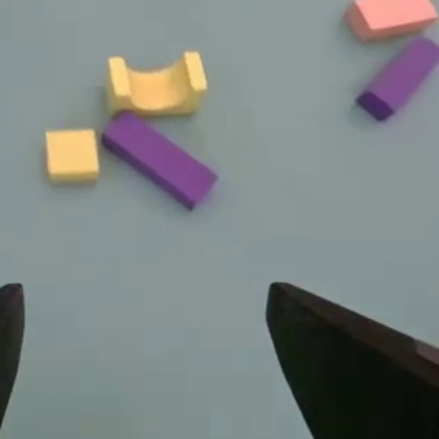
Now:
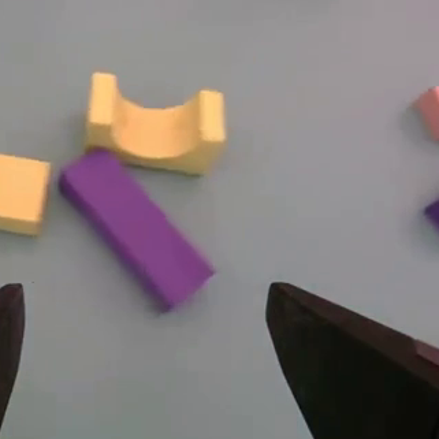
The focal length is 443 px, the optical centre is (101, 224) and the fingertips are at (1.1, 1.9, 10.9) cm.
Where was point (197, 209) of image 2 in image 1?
[197, 137]
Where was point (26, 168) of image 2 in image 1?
[81, 136]
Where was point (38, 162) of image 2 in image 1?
[86, 130]
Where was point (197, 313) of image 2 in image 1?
[211, 207]
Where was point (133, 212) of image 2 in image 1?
[156, 150]
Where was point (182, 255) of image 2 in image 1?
[194, 170]
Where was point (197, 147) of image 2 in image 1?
[189, 95]
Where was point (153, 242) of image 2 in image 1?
[174, 167]
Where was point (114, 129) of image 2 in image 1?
[132, 96]
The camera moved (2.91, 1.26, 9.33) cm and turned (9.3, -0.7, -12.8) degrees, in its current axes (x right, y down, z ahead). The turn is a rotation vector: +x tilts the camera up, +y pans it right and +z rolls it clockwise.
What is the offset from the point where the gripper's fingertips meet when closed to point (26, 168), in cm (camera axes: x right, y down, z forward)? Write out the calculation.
Same point in image 1: (81, 136)
Lens distortion: small
Corrected for the turn = (81, 136) rotated by (-9.3, 0.7, 12.8) degrees = (98, 207)
Shift in x = 98 - 26 = 72 px
Pixels from centre = 98 - 101 = -3 px
Depth = (focal length · move right - pixels from centre · move ahead) / shift = (443 · 2.91 - (-3) · 9.33) / 72 = (1289.13 - (-27.99)) / 72 = 1317.12 / 72 = 18.3 cm
Right of the camera = (x - centre x) · depth / focal length = (26 - 101) · 18.3 / 443 = -3.1 cm
Down from the camera = (y - centre y) · depth / focal length = (168 - 224) · 18.3 / 443 = -2.3 cm
From the fingertips = (right, down, depth) - fingertips = (-3.1, -2.3, 18.3) - (1.1, 1.9, 10.9) = (-4.2, -4.2, 7.4) cm
Between the fingers? no
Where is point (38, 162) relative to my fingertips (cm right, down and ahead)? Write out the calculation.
Same point in image 1: (86, 130)
Lens distortion: small
Corrected for the turn = (86, 130) rotated by (-9.3, 0.7, 12.8) degrees = (104, 202)
Shift in x = 104 - 38 = 66 px
Pixels from centre = 104 - 101 = 3 px
Depth = (focal length · move right - pixels from centre · move ahead) / shift = (443 · 2.91 - 3 · 9.33) / 66 = (1289.13 - 27.99) / 66 = 1261.14 / 66 = 19.1 cm
Right of the camera = (x - centre x) · depth / focal length = (38 - 101) · 19.1 / 443 = -2.7 cm
Down from the camera = (y - centre y) · depth / focal length = (162 - 224) · 19.1 / 443 = -2.7 cm
From the fingertips = (right, down, depth) - fingertips = (-2.7, -2.7, 19.1) - (1.1, 1.9, 10.9) = (-3.8, -4.6, 8.2) cm
Between the fingers? no
